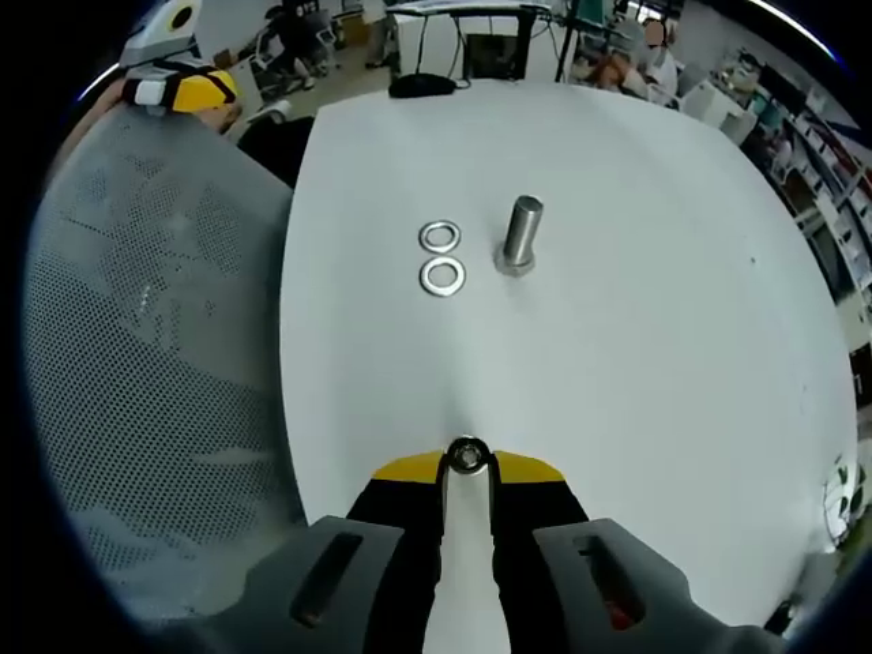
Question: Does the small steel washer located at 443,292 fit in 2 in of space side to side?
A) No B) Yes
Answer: B

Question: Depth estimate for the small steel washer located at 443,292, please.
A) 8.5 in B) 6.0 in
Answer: A

